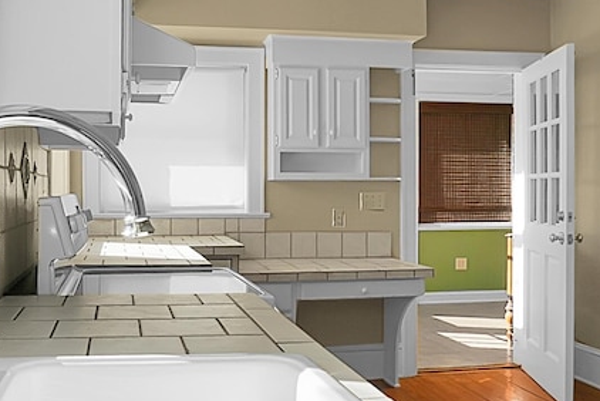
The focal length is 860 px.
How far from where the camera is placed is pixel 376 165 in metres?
5.18

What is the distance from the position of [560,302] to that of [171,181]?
2263mm

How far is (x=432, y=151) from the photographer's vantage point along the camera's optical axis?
8593mm

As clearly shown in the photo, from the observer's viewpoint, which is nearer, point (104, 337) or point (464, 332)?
point (104, 337)

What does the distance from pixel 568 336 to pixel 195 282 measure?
2.45 meters

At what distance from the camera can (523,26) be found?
5.36m

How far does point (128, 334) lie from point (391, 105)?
376cm

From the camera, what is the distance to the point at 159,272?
304 cm

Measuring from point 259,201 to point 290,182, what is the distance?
0.22 m

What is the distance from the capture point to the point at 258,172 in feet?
16.5

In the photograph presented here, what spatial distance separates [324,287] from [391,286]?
0.37 meters

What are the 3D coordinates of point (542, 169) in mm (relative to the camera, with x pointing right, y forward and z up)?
(1389, 4930, 175)

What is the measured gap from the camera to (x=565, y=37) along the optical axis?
527cm

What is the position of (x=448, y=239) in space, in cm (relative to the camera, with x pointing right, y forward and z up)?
(147, 848, -39)

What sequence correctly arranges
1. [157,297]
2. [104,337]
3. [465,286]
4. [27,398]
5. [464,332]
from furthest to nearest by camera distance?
1. [465,286]
2. [464,332]
3. [157,297]
4. [104,337]
5. [27,398]

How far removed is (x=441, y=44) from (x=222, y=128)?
4.67ft

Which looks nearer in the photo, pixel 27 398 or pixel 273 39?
pixel 27 398

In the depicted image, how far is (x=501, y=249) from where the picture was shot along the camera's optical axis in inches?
340

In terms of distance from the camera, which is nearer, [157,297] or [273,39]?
[157,297]

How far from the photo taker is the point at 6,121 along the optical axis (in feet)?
2.66

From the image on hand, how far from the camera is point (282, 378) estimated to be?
4.33 ft

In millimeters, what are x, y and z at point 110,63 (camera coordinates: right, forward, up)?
(-454, 2069, 328)

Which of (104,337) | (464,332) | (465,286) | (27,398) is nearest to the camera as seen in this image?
(27,398)
